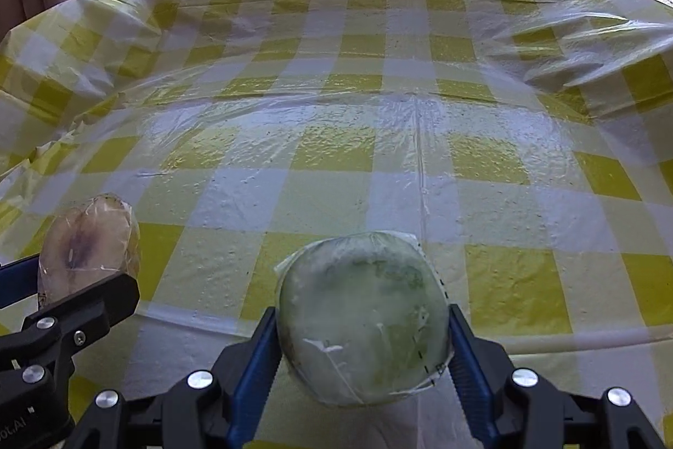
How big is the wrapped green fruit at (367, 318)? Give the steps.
Actual span ≈ 5.6 cm
Edge pixels: (278, 330), (449, 308)
Span in the image = √((449 - 278)² + (330 - 308)²) = 172 px
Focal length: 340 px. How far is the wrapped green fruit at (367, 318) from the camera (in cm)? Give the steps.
Distance from the camera = focal length · actual span / span in the image = 340 · 5.6 / 172 = 11.1 cm
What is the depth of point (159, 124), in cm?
28.3
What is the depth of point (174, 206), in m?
0.206
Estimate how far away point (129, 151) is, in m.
0.257
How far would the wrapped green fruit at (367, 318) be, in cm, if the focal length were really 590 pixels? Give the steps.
Distance from the camera = focal length · actual span / span in the image = 590 · 5.6 / 172 = 19.2 cm
